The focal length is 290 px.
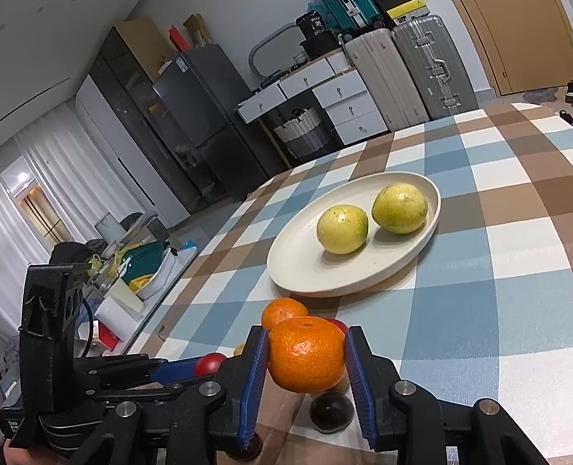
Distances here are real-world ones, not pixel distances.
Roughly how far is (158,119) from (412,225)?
3.060 m

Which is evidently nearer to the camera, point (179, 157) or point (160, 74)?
point (160, 74)

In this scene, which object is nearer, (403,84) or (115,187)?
(403,84)

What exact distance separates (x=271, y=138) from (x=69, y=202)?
2.571 meters

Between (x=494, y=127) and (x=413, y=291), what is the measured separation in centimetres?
35.4

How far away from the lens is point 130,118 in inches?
106.30

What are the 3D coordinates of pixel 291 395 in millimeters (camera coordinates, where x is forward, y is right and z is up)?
(188, 3, -121)

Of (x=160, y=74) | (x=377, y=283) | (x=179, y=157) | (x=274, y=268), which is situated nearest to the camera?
(x=377, y=283)

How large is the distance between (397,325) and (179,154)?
3079 mm

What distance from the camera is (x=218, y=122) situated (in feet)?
7.695

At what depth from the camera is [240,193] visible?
2771 mm

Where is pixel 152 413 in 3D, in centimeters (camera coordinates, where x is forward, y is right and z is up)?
(6.5, -4.1, -5.2)

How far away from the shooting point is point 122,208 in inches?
124.77

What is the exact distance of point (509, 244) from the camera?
0.595 ft

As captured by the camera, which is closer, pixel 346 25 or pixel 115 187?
pixel 346 25

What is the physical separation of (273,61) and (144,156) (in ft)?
5.874

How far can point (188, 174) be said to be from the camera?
9.810 feet

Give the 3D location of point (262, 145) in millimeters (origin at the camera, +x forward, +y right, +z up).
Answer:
(2521, -223, 798)

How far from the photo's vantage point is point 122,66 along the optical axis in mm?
2308

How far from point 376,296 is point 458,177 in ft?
0.639

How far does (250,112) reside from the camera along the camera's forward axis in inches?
89.42

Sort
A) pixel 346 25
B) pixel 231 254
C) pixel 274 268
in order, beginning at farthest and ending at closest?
pixel 346 25 > pixel 231 254 > pixel 274 268

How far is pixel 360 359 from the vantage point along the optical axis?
88mm
